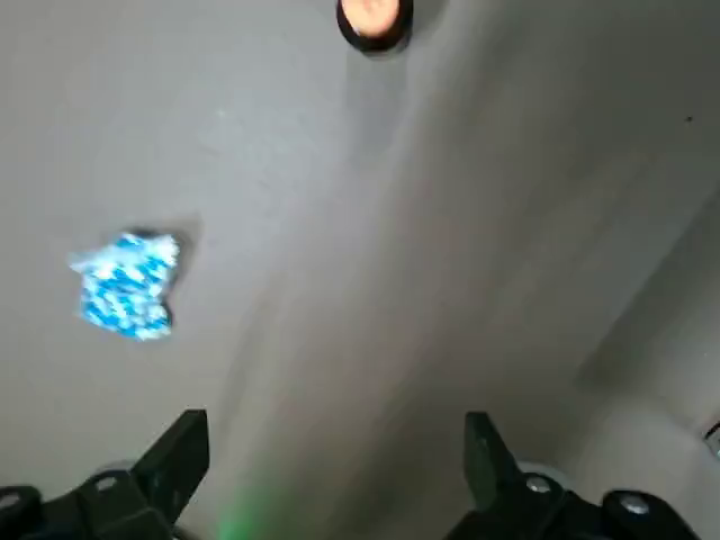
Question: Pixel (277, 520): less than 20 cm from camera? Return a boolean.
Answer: False

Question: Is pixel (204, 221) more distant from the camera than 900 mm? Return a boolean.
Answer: False

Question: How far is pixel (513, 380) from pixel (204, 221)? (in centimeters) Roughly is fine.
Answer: 32

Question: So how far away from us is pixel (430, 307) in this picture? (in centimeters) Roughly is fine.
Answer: 40

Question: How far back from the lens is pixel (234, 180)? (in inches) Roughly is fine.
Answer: 14

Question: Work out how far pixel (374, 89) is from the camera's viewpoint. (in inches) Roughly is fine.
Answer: 13

